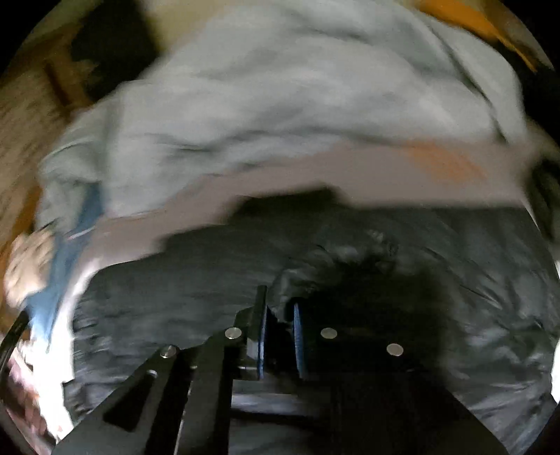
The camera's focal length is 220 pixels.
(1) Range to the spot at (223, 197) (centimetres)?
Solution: ~34.0 centimetres.
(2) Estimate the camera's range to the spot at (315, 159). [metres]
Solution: ~0.327 metres.
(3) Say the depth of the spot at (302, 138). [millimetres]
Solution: ~328 millimetres.
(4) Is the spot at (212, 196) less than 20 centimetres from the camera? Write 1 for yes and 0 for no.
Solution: 0
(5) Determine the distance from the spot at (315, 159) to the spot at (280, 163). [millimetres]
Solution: ~60 millimetres.
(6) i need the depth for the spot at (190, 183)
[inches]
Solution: ~15.0 inches.
